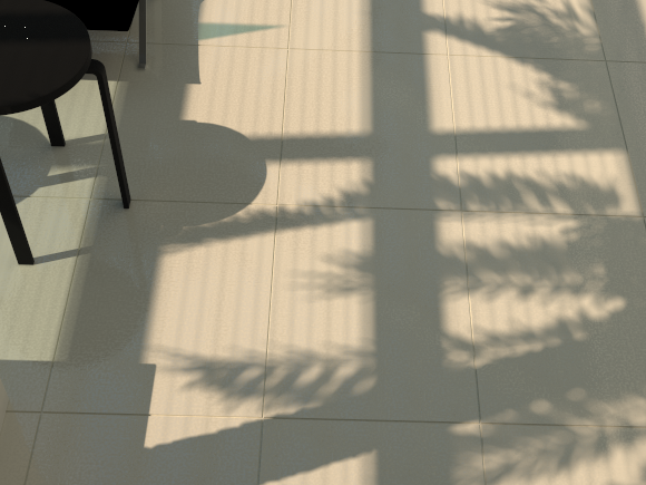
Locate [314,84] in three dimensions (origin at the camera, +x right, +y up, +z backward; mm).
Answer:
(-38, 771, -4975)

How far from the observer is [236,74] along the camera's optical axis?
5.02 meters

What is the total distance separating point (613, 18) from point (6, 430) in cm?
382

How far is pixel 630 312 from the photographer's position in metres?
3.99

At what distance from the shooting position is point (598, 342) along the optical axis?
3874 mm

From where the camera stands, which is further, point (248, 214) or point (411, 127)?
point (411, 127)

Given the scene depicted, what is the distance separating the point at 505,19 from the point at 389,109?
39.8 inches

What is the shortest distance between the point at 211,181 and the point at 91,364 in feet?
3.62

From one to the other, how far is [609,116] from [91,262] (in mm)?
2582

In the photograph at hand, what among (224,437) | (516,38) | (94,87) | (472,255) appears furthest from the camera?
(516,38)

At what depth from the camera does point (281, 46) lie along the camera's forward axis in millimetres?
5183

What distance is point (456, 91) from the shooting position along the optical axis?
4961mm

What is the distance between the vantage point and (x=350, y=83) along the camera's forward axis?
4988mm

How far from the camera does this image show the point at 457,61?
5.13m

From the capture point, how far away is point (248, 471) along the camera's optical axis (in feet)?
11.3

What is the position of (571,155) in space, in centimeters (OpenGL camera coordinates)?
(118, 41, -465)

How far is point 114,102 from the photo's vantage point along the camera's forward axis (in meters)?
4.85

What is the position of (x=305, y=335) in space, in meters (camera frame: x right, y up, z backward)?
(-0.07, -0.37, -3.87)

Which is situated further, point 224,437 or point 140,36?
point 140,36

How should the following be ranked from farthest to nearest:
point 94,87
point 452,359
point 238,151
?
point 94,87
point 238,151
point 452,359

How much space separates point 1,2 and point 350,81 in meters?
1.71

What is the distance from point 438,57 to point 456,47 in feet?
0.44

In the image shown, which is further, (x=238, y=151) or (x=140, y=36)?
(x=140, y=36)
